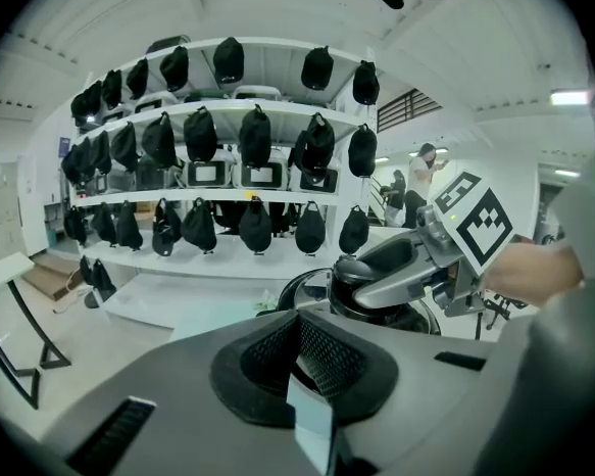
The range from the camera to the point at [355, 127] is 0.67 m.
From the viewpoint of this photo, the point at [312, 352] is 0.08 m away.
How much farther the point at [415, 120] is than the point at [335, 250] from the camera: 1.31 m.
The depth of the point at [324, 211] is 1.37 m.
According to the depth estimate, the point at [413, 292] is 0.13 m from the camera.
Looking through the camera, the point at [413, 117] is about 2.55 m away.
